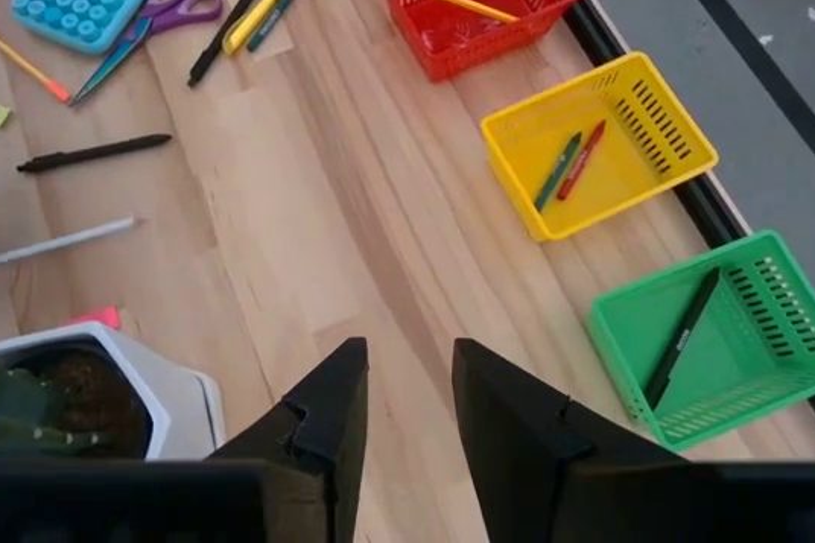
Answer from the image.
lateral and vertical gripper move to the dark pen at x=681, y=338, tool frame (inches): 9.4 right, 5.1 down
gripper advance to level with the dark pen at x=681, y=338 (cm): 25.2
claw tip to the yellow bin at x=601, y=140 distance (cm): 41.2
